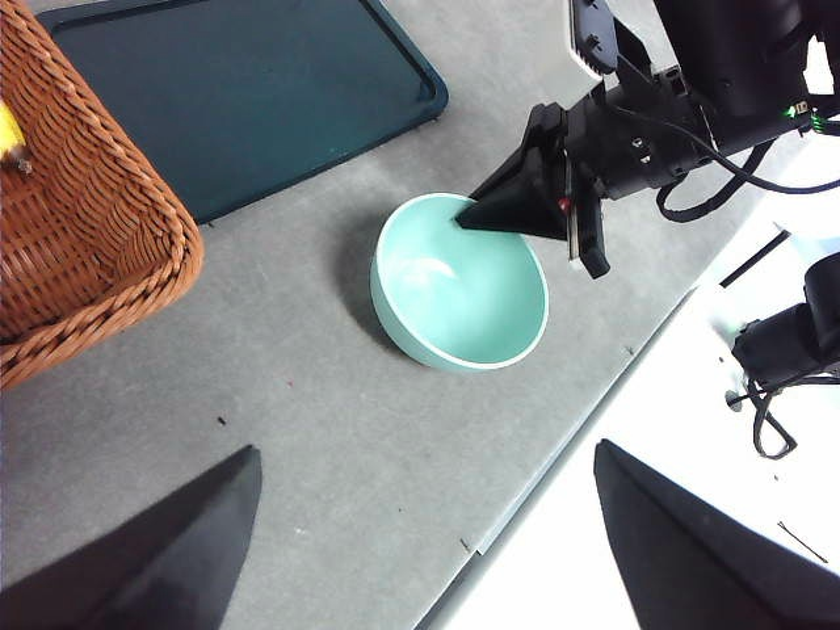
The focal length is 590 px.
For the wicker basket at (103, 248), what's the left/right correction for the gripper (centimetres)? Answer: Approximately 17.3 centimetres to the left.
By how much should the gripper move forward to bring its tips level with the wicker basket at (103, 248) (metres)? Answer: 0.203 metres forward.
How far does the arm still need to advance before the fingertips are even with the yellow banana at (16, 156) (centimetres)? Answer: About 19.2 centimetres along the axis.
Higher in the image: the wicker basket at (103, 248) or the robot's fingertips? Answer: In the image, the wicker basket at (103, 248) appears higher than the robot's fingertips.
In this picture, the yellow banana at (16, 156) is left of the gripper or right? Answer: Confirmed: left.
